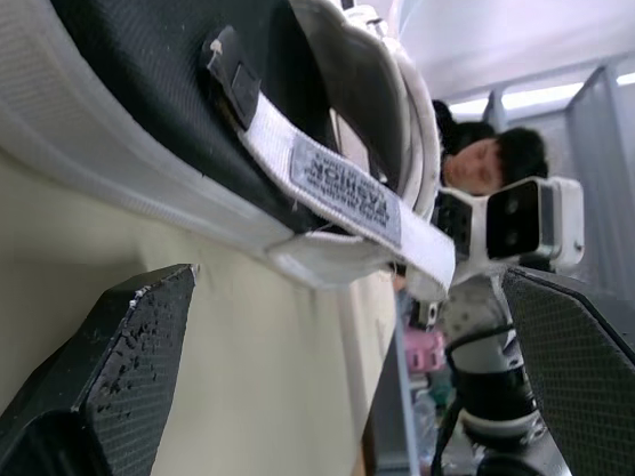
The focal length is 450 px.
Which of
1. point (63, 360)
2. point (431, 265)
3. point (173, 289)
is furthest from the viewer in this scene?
point (431, 265)

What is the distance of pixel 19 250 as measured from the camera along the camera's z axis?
0.075 metres

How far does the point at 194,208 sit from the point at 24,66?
4.7 cm

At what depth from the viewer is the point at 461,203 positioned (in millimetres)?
274

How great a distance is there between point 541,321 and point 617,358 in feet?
0.072

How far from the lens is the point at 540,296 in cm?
8.6

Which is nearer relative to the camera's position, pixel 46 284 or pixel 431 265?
pixel 46 284

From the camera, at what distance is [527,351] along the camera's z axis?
0.301 ft

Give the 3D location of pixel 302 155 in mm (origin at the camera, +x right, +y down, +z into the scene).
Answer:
(-4, -20, 111)

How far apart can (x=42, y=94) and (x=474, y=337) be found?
0.307 metres

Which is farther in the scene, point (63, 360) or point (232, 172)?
point (232, 172)

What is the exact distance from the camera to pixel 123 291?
73mm

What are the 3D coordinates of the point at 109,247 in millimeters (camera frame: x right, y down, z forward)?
(-45, 2, 95)

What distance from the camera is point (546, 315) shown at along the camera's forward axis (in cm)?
8.3

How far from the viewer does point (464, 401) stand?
0.342m

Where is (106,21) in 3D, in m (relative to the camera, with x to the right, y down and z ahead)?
(-0.029, -0.030, 0.061)

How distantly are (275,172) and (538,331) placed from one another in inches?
2.50

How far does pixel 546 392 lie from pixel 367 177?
0.071 m

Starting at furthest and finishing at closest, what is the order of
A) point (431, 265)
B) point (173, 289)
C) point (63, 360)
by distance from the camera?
point (431, 265) → point (173, 289) → point (63, 360)

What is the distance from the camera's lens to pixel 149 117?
0.071m

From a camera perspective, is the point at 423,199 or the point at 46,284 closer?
the point at 46,284

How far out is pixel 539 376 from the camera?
0.281 feet

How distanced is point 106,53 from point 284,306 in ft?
0.472
